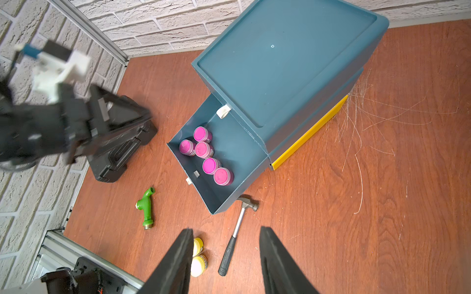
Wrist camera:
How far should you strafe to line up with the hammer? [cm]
right by 4.5 centimetres
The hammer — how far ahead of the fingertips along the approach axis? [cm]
22.5 centimetres
